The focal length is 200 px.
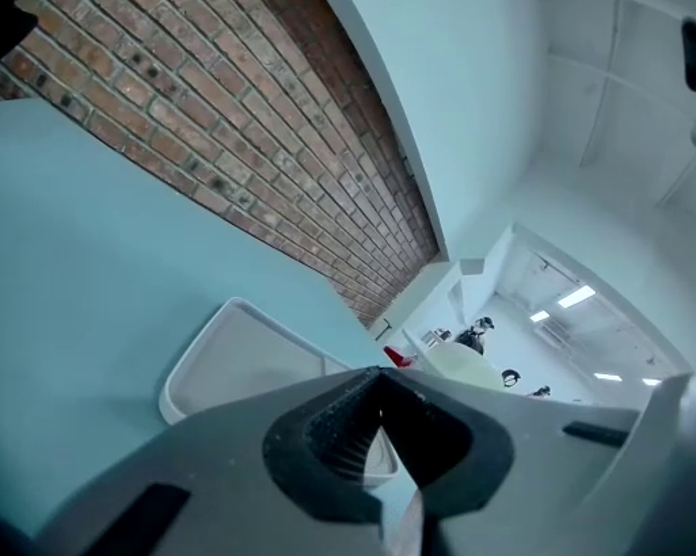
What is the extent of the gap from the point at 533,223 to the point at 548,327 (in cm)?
540.7

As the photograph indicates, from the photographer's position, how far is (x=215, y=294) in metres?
0.36

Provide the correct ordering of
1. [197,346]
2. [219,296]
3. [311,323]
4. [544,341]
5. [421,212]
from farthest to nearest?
1. [544,341]
2. [421,212]
3. [311,323]
4. [219,296]
5. [197,346]

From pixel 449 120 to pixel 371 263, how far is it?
90.2 centimetres

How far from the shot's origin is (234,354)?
263 millimetres

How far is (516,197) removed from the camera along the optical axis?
1.56m

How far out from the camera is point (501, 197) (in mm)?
1557

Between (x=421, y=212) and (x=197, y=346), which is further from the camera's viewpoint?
(x=421, y=212)

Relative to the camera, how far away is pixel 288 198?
733mm

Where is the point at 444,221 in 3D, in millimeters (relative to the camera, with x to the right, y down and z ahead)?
(617, -364, 1195)

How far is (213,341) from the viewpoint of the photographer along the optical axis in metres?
0.25

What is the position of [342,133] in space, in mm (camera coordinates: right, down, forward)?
(-35, -539, 668)

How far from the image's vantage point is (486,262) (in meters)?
1.62

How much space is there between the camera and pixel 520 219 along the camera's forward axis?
149.6 centimetres

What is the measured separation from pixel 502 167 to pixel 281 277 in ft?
5.85

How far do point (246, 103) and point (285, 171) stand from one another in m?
0.25

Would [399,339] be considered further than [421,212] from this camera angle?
Yes

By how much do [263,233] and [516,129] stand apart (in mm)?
1863

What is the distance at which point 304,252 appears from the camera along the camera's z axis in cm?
93.6

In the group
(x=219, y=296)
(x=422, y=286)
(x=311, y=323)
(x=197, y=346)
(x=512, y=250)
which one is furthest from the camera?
(x=512, y=250)

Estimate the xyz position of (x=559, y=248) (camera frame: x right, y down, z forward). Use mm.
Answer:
(1862, -236, 1238)

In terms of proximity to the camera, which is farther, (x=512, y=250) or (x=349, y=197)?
(x=512, y=250)

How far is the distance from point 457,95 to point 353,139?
0.53 m
